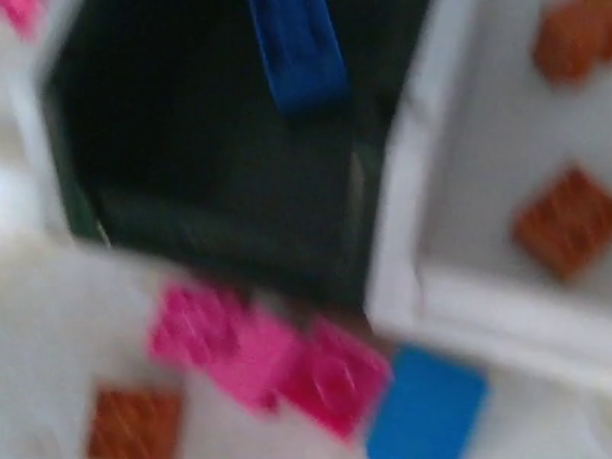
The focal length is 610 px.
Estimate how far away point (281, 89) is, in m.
0.248
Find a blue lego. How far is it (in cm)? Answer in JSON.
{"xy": [290, 14], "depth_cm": 25.4}
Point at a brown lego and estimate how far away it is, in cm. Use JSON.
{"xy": [577, 218], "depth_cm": 21.4}
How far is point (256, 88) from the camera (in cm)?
27.2
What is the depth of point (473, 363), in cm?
23.2
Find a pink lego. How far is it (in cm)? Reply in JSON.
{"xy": [338, 379], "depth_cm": 21.7}
